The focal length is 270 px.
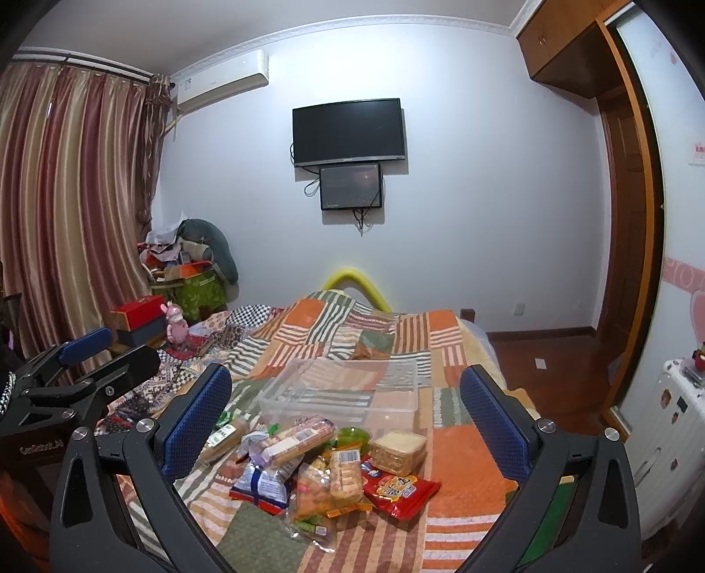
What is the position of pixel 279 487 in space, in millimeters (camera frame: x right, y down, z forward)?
(-81, 241, 269)

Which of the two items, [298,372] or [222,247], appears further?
[222,247]

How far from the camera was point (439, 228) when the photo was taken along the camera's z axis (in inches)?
66.15

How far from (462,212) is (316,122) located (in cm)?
113.6

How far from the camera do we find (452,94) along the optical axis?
4.533ft

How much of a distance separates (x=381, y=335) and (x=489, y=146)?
1518 mm

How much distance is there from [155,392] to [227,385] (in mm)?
945

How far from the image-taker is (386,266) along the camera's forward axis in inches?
71.44

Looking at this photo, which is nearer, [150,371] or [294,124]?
[150,371]

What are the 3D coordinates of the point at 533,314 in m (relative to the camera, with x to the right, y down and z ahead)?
(1.447, 0.162, 1.723)

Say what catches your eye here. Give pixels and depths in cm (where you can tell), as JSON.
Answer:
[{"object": "red packet", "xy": [398, 487], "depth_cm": 26.1}, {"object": "wrapped sandwich", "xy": [398, 449], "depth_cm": 30.1}, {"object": "white radiator", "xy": [674, 440]}]

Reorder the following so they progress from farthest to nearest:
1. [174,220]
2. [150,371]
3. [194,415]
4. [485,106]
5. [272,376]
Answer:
[174,220] → [485,106] → [272,376] → [150,371] → [194,415]

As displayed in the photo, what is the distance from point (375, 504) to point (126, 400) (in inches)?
37.49

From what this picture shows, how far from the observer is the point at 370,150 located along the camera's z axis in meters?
1.541

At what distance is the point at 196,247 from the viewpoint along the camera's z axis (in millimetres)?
1793

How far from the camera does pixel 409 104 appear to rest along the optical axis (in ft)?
4.795

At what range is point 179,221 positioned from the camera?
1762mm

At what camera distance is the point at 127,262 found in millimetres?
1510
